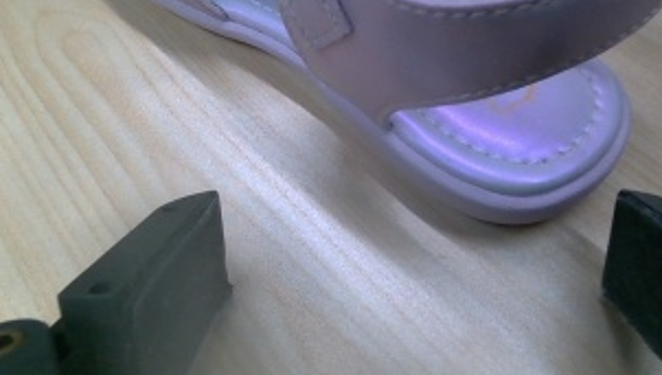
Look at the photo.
- the spot at pixel 130,314 z distance from camera: 0.06 meters
- the spot at pixel 338,259 → the spot at pixel 658,218 length: 0.06 meters
- more distant of the spot at pixel 169,303 / the spot at pixel 533,167: The spot at pixel 533,167
- estimated depth of the spot at pixel 261,312: 0.10 meters
- distance between the spot at pixel 169,303 and the spot at pixel 261,312: 0.03 meters
- est. distance the spot at pixel 533,167 to the spot at pixel 130,314: 0.08 meters
